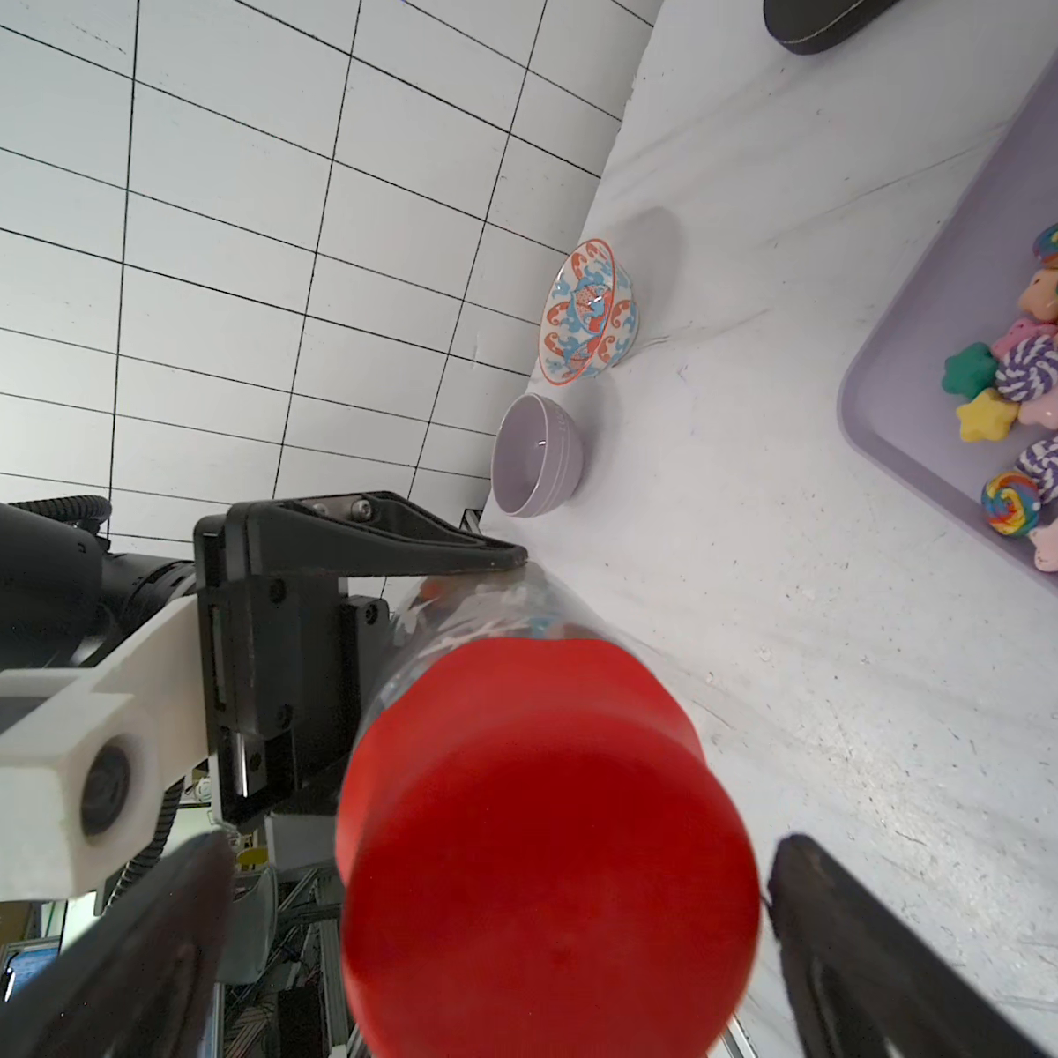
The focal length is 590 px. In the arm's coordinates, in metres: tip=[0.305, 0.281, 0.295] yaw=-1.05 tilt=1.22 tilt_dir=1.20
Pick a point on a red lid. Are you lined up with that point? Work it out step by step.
Red lid: at (548, 865)
Where the gripper would land, going straight down: (501, 866)
Offset right in the image ≈ 0.018 m
Offset up in the image ≈ 0.002 m
Image right, in the arm's axes = (cos(yaw), sin(yaw)) = (cos(-1.05), sin(-1.05)) = (0.498, -0.867)
Image up, in the arm's axes = (-sin(yaw), cos(yaw)) = (0.867, 0.498)
Move = offset right × image right + offset up × image up = 0.018 × (0.498, -0.867) + 0.002 × (0.867, 0.498) = (0.011, -0.015) m
Target = tip + move = (0.305, 0.281) + (0.011, -0.015) = (0.316, 0.266) m
Length of the move = √(0.011² + (-0.015)²) = 0.019 m
Lined up (within 0.02 m)? 0.019 < 0.02, so yes
